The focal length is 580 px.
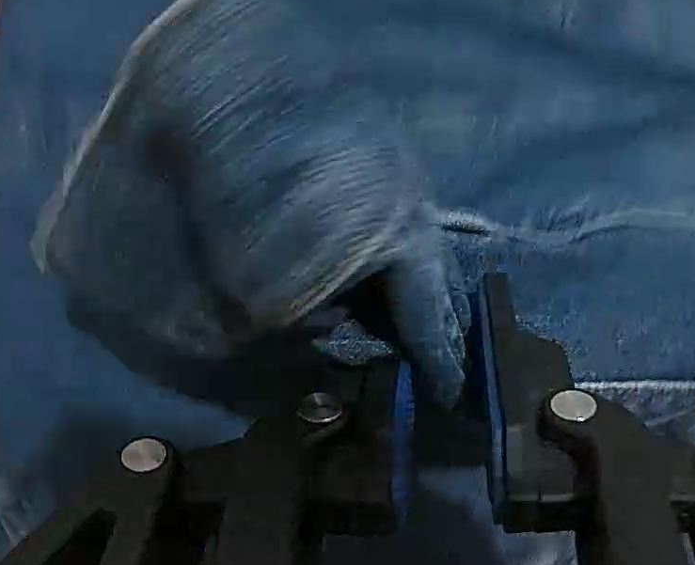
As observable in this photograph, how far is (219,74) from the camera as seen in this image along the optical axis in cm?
10.1

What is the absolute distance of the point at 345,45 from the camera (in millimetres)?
191

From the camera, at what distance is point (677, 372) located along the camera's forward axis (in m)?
0.155

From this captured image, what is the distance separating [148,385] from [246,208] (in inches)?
3.13

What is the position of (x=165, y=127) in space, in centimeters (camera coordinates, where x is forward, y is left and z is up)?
(10.5, 3.6, 2.8)

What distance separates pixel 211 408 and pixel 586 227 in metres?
0.124

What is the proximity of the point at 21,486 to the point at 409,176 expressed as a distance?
141 millimetres

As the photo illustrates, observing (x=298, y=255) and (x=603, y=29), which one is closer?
(x=298, y=255)

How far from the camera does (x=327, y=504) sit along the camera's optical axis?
0.237 feet

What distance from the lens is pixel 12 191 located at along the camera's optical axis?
0.546 ft

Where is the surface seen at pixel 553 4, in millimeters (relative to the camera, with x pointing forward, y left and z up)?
(208, -84, 114)

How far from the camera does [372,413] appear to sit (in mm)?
85

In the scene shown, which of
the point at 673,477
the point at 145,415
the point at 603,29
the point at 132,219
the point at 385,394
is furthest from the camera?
the point at 603,29

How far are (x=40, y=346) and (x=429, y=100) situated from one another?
150 millimetres

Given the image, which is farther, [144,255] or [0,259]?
[0,259]

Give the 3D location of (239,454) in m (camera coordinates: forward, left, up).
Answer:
(0.076, 0.015, -0.024)

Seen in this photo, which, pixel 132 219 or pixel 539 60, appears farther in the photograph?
pixel 539 60

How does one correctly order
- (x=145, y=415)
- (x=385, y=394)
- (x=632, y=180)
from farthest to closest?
(x=632, y=180)
(x=145, y=415)
(x=385, y=394)

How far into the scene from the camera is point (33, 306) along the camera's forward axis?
16.0 cm

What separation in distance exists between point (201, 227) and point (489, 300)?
2.18 inches

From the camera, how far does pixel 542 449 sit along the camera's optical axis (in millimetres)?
74

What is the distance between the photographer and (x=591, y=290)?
0.162m

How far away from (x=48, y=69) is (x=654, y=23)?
25.2cm
